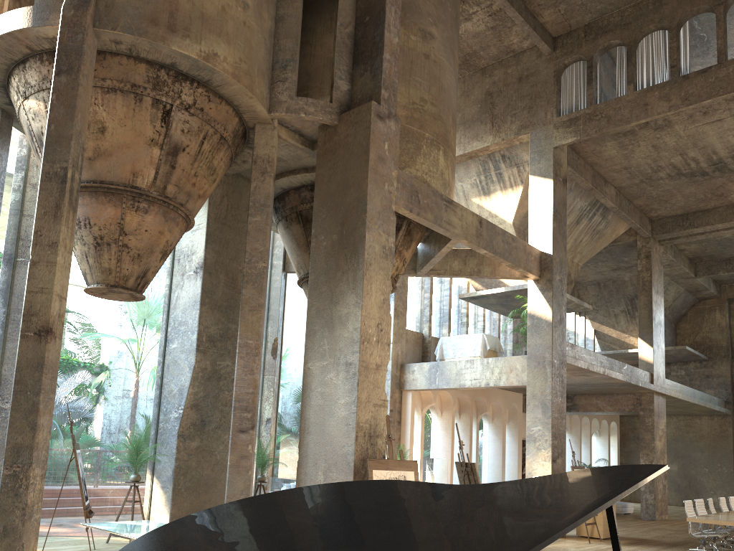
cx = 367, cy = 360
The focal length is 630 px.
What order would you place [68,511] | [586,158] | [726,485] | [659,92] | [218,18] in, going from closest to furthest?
[218,18] → [659,92] → [586,158] → [726,485] → [68,511]

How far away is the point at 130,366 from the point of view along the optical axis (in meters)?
45.2

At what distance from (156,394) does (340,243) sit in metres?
30.8

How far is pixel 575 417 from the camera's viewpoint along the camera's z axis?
25.0 meters

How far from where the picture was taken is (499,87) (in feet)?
51.9

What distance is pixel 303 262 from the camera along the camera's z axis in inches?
474

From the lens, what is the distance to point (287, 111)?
29.6 feet

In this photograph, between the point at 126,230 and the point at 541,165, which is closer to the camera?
the point at 126,230

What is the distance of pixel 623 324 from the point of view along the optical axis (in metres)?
26.2

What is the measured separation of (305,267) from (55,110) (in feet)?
18.3

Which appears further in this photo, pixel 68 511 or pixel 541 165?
pixel 68 511

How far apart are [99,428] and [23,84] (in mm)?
37966

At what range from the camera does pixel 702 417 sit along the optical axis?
87.4 feet

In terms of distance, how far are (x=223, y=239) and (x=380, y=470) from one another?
5.41 metres

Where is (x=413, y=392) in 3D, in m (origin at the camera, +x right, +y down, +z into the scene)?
(1.27, 0.87, 17.04)

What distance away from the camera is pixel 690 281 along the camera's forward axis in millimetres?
24627

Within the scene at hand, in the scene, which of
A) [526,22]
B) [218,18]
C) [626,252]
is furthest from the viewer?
[626,252]

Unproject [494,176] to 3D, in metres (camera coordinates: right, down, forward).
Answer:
(3.32, -4.80, 16.45)

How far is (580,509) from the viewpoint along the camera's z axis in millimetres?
1438

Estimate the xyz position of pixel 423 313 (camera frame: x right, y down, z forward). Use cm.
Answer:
(166, -138, 1830)

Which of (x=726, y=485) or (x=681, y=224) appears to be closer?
(x=681, y=224)

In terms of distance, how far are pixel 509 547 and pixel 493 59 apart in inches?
666

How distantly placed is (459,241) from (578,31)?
663cm
